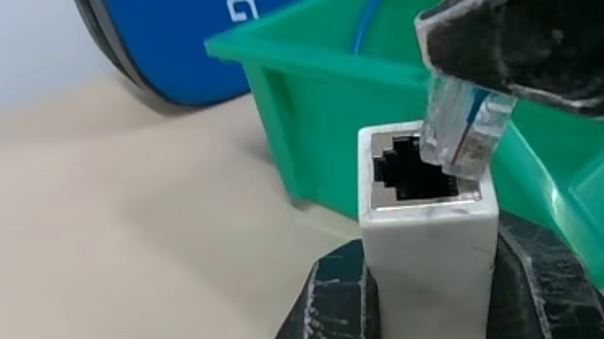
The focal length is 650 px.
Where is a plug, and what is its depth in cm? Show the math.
Pixel: (426, 221)
Edge pixels: (364, 251), (495, 243)
Apparent span = √((495 - 364)² + (251 - 243)²) = 131 px
Actual span ≈ 1.6 cm
Depth = focal length · actual span / apparent span = 650 · 1.6 / 131 = 7.9 cm
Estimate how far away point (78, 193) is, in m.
0.320
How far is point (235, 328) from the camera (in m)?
0.210
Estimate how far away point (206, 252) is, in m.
0.252
